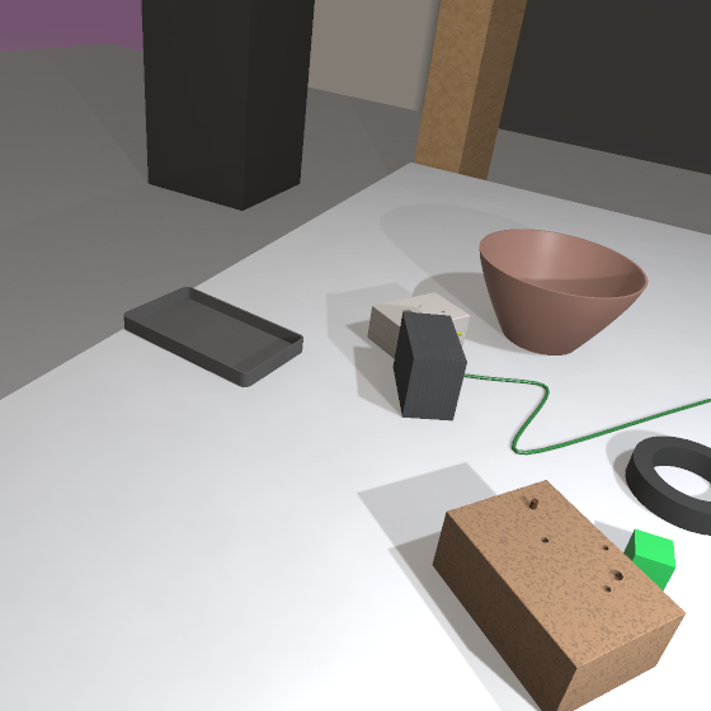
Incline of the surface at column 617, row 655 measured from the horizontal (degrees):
90 degrees
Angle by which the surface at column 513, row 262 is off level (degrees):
64 degrees
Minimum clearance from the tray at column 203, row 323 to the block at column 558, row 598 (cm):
28 cm
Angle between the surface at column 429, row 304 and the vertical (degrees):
90 degrees
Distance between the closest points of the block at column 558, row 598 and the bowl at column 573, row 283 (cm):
27 cm
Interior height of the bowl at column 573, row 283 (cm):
10 cm
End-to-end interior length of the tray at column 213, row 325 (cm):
18 cm
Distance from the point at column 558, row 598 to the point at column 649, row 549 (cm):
13 cm
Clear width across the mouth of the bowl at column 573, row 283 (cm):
20 cm
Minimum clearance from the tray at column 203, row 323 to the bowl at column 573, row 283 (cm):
23 cm
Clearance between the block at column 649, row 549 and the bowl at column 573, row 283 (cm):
28 cm
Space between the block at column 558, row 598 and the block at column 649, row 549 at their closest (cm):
4 cm
